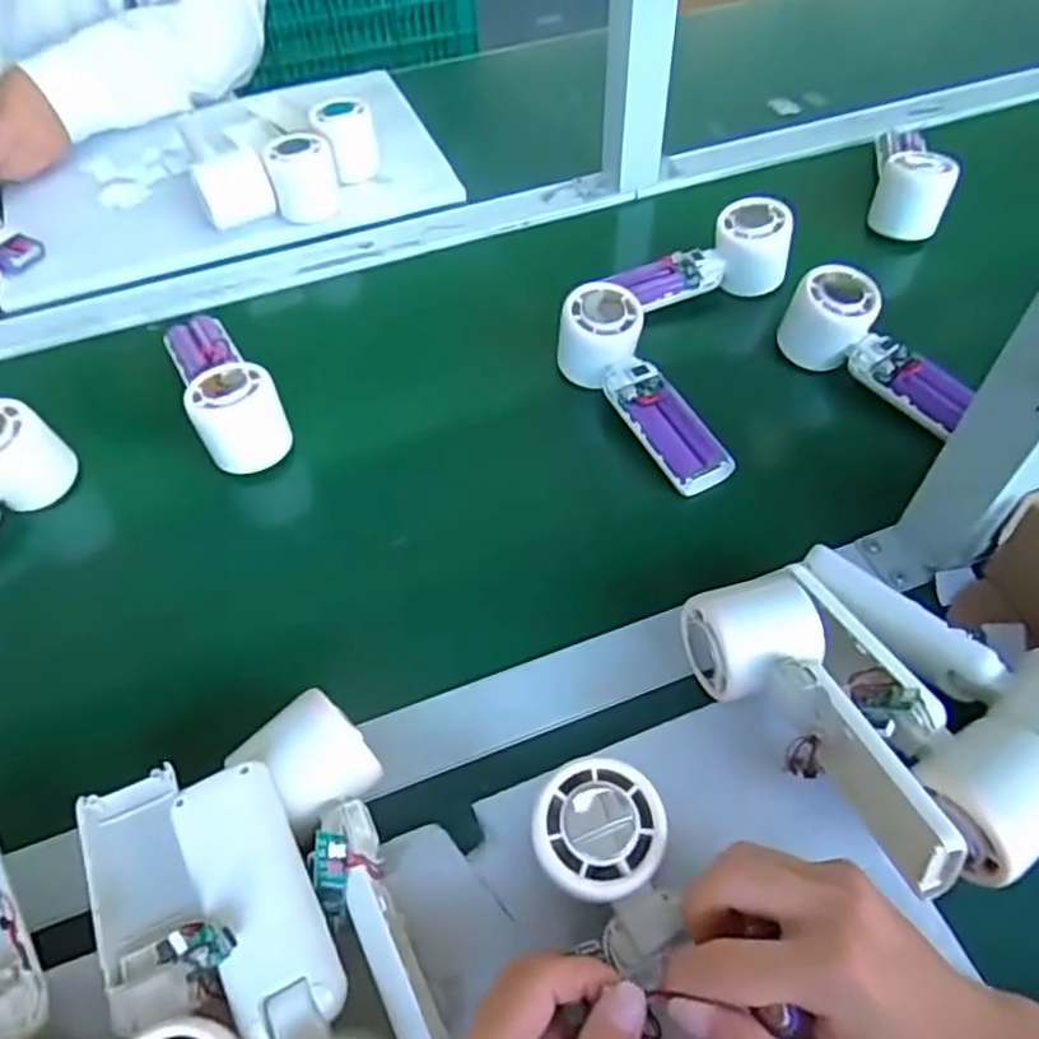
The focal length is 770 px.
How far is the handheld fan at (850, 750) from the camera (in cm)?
36.7
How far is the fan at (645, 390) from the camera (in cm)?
53.7
